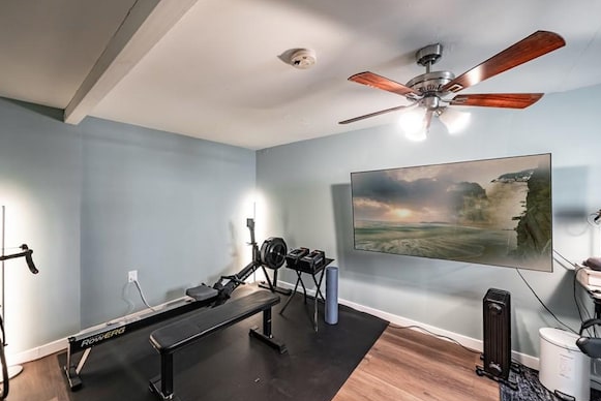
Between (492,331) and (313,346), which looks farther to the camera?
(313,346)

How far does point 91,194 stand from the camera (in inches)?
105

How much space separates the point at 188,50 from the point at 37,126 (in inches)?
78.0

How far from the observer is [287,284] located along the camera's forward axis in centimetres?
415

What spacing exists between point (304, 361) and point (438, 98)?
2426 mm

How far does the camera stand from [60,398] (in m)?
1.81

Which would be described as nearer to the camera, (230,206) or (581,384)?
(581,384)

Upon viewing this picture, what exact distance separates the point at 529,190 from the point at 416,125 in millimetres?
1141

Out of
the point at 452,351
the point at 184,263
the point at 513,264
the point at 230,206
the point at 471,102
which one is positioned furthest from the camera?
the point at 230,206

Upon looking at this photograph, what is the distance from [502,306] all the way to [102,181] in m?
4.15

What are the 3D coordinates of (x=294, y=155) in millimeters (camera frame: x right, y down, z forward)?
(-109, -732, 3998)

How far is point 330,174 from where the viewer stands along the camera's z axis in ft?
11.8

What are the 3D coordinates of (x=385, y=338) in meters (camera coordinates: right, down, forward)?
(0.93, 1.52, 2.69)

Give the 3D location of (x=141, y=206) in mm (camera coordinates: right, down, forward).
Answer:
(-2016, 74, 3056)

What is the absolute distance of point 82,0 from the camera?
3.68ft

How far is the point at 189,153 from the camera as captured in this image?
3.54 meters

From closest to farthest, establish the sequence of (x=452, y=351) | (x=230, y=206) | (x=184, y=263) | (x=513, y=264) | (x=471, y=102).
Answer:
(x=471, y=102), (x=513, y=264), (x=452, y=351), (x=184, y=263), (x=230, y=206)

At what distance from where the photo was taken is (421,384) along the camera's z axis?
2009 millimetres

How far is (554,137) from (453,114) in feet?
4.40

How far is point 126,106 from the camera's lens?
242 centimetres

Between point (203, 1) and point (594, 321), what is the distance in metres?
3.16

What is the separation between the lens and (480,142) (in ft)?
8.18
